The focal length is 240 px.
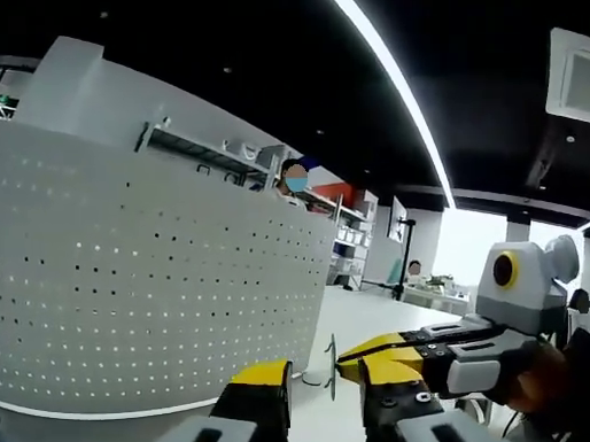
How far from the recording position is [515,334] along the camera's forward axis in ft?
0.317

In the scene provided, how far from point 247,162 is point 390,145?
232.4 centimetres

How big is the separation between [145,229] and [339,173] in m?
4.978

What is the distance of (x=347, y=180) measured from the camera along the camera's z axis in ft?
17.041

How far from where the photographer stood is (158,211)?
0.881 ft

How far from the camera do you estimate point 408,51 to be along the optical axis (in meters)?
1.726

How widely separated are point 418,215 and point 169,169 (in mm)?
5792

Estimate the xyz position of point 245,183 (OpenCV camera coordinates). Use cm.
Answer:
(-70.1, -53.3, 333.5)

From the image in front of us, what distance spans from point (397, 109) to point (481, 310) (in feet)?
10.323

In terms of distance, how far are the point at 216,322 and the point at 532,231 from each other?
6129mm

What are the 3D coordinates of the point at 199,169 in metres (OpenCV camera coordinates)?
(-1.175, -0.643, 2.773)

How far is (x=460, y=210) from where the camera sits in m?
4.679

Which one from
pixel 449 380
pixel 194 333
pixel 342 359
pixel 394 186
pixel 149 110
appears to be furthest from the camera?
pixel 394 186

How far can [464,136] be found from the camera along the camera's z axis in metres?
2.636

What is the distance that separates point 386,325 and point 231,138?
286.4 centimetres

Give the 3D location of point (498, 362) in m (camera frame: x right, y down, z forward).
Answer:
(0.113, 0.077, 0.083)

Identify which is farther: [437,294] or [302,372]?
[437,294]

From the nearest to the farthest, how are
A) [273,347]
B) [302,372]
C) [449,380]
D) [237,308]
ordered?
[449,380]
[237,308]
[273,347]
[302,372]

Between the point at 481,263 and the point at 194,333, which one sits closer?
the point at 194,333

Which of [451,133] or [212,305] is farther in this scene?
[451,133]

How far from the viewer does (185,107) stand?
98.10 inches

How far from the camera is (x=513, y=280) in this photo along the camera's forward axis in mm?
112

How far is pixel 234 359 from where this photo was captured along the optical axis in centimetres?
36.1
